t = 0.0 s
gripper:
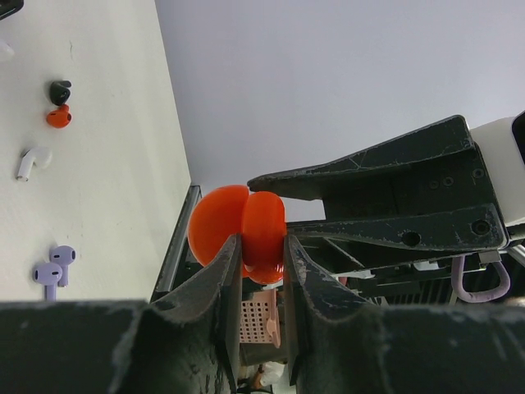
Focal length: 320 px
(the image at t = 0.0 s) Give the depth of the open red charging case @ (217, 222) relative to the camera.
6.2 inches.
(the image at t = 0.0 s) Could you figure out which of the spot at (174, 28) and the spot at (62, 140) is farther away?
The spot at (174, 28) lies farther out.
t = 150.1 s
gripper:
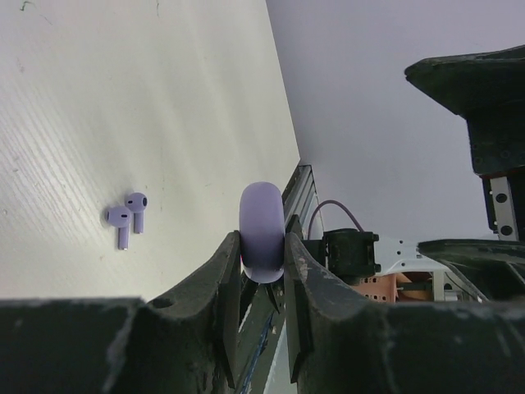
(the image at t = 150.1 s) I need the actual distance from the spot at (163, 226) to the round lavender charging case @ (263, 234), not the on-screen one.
About 6.7 inches.
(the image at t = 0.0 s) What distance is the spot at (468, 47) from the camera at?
That's 27.8 inches.
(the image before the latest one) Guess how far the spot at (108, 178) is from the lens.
It's about 13.5 inches away.
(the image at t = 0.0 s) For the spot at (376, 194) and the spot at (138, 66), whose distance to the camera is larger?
It would be the spot at (138, 66).
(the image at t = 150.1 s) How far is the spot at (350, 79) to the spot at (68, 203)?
Just about 24.6 inches.
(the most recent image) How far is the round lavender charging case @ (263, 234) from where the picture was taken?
5.4 inches.
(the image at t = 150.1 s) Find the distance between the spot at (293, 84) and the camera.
Maybe 28.4 inches.
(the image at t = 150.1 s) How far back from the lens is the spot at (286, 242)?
About 5.1 inches from the camera.
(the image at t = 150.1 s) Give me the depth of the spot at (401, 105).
26.6 inches, roughly.
